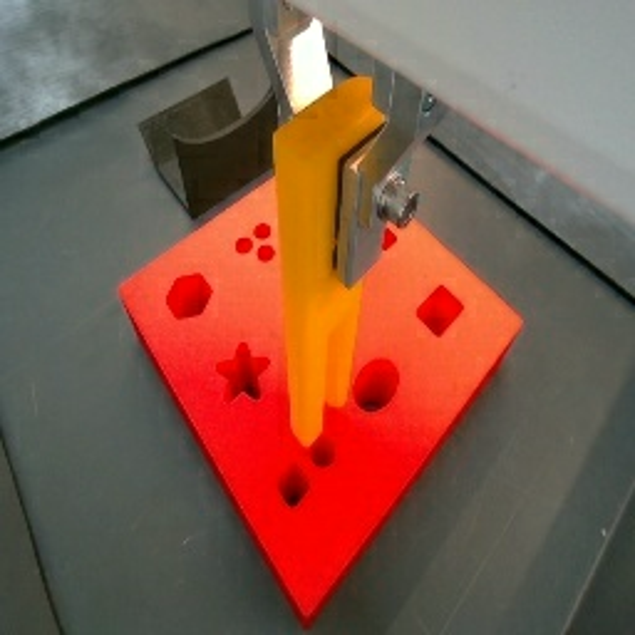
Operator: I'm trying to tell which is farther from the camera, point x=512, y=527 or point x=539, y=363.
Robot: Point x=539, y=363
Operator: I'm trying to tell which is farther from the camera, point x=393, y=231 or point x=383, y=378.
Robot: Point x=393, y=231
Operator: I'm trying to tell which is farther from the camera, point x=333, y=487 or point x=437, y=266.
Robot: Point x=437, y=266
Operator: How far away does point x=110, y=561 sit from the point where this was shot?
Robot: 261 mm
